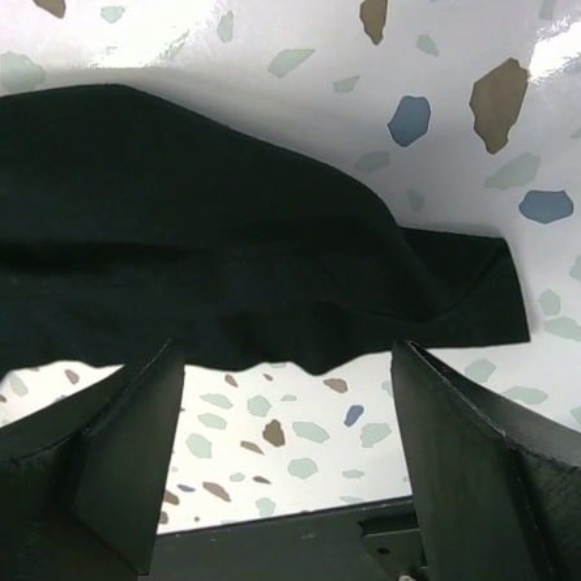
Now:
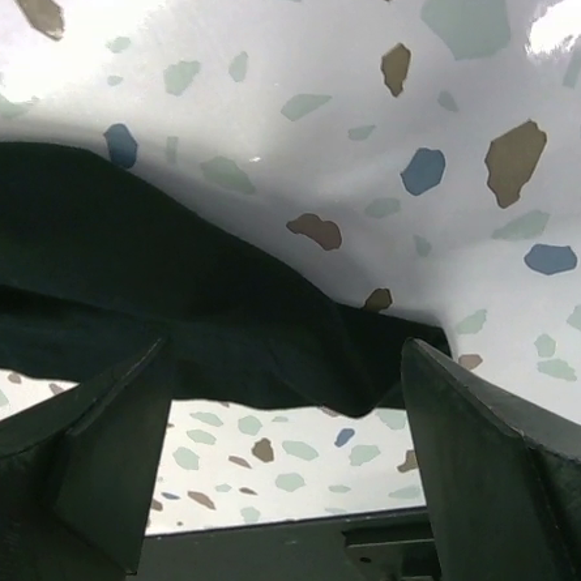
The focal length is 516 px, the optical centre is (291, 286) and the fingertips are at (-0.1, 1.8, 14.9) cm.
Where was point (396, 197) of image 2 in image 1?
[385, 150]
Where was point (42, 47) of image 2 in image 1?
[45, 21]
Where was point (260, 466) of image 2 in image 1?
[272, 452]
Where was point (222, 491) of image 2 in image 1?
[236, 481]
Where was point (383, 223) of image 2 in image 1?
[375, 177]
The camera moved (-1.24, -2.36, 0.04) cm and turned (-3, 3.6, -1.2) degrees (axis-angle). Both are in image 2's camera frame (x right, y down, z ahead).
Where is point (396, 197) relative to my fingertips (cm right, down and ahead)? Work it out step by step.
In image 1: (385, 150)
Lens distortion: small
Without the rotation = (385, 150) rotated by (3, -3.6, 1.2) degrees = (356, 124)
Parallax in y = 124 - 197 = -73 px
Pixels from centre = 124 - 286 = -162 px
Depth = (focal length * move down - pixels from centre * move ahead) / parallax = (516 * (-2.36) - (-162) * 0.04) / (-73) = (-1217.76 - (-6.48)) / (-73) = -1211.28 / (-73) = 16.6 cm
Right of the camera = (x - centre x) * depth / focal length = (396 - 291) * 16.6 / 516 = 3.4 cm
Down from the camera = (y - centre y) * depth / focal length = (197 - 286) * 16.6 / 516 = -2.9 cm
From the fingertips = (right, down, depth) - fingertips = (3.4, -2.9, 16.6) - (-0.1, 1.8, 14.9) = (3.5, -4.7, 1.7) cm
If I closed now, would that point be between the fingertips? no
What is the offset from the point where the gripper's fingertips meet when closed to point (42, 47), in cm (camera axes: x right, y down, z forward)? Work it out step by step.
In image 1: (45, 21)
Lens distortion: small
Without the rotation = (45, 21) rotated by (3, -3.6, 1.2) degrees = (2, -30)
Parallax in y = -30 - 47 = -77 px
Pixels from centre = -30 - 286 = -316 px
Depth = (focal length * move down - pixels from centre * move ahead) / parallax = (516 * (-2.36) - (-316) * 0.04) / (-77) = (-1217.76 - (-12.64)) / (-77) = -1205.12 / (-77) = 15.7 cm
Right of the camera: about -7.7 cm
Down from the camera: about -7.4 cm
From the fingertips = (right, down, depth) - fingertips = (-7.7, -7.4, 15.7) - (-0.1, 1.8, 14.9) = (-7.6, -9.2, 0.8) cm
If I closed now, would that point be between the fingertips? no
